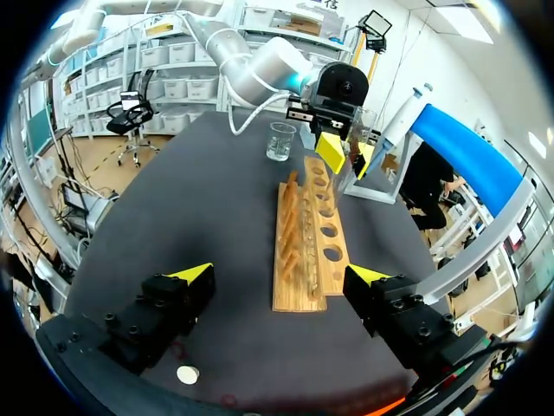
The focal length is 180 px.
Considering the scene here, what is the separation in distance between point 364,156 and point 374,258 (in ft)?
0.671

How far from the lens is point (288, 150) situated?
44.6 centimetres

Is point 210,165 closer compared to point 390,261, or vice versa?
point 390,261

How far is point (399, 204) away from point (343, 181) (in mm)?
366

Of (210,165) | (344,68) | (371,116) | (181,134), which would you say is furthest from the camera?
(181,134)

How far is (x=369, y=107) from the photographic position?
6.667ft

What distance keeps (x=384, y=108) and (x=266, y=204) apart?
254.6 cm

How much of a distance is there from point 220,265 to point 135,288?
13.1 centimetres

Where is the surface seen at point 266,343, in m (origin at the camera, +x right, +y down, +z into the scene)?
(-0.016, 0.162, 0.163)

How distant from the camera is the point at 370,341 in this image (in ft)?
0.563

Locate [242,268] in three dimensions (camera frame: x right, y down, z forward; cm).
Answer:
(-5.1, 8.9, 23.3)

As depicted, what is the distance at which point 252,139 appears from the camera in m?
0.519

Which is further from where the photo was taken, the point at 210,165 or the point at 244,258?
the point at 210,165

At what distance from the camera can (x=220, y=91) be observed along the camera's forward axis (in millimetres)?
1544

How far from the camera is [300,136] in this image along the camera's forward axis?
601 millimetres

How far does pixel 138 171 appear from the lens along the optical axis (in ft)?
4.567

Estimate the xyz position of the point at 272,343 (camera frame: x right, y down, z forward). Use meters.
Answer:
(-0.009, 0.162, 0.164)

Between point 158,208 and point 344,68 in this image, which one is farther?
point 158,208

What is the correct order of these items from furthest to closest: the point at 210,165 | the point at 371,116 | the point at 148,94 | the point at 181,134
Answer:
the point at 148,94
the point at 181,134
the point at 210,165
the point at 371,116

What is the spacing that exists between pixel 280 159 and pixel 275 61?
244mm

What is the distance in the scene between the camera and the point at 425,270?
27.3 centimetres

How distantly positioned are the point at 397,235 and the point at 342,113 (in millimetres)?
287

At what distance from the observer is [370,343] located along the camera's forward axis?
0.557 feet
